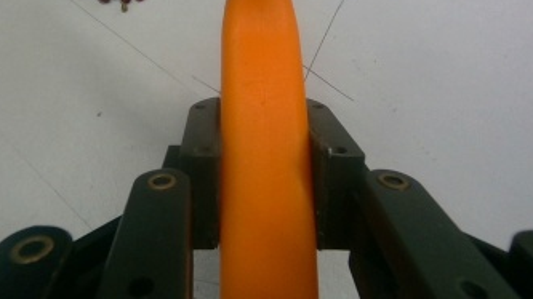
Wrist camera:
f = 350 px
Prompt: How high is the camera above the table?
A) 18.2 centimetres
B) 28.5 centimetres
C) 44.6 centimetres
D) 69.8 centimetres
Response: A

